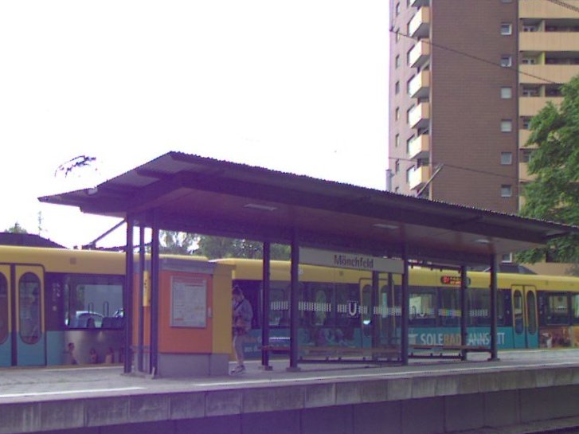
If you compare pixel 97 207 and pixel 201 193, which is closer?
pixel 201 193

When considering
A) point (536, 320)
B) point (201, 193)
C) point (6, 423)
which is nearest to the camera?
point (6, 423)

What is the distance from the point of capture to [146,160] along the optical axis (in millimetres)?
11901

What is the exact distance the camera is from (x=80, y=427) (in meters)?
9.44

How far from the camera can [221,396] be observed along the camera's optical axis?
33.4 feet

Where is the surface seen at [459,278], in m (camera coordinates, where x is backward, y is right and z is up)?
(-25.51, 5.04, -1.85)

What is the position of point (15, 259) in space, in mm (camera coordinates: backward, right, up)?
(-15363, -5528, -768)

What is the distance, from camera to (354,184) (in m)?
14.0

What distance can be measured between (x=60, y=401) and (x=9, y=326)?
279 inches

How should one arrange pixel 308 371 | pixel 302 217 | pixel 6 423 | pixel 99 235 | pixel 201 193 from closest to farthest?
pixel 6 423 < pixel 201 193 < pixel 308 371 < pixel 302 217 < pixel 99 235

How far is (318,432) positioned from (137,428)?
11.0ft

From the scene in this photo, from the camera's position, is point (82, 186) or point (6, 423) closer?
point (6, 423)

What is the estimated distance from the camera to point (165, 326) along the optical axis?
43.1 ft

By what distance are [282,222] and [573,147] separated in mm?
36157

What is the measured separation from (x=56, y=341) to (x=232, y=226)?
452cm

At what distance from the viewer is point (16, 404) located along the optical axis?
819 centimetres

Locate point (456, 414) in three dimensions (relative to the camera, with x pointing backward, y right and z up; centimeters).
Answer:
(-1479, 295, -343)

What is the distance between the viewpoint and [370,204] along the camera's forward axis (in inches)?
603

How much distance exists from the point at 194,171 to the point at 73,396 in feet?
15.7

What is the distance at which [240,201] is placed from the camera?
13.6 meters

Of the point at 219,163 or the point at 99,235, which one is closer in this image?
the point at 219,163

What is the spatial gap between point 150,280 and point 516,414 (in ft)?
25.1

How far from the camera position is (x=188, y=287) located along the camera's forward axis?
13503mm
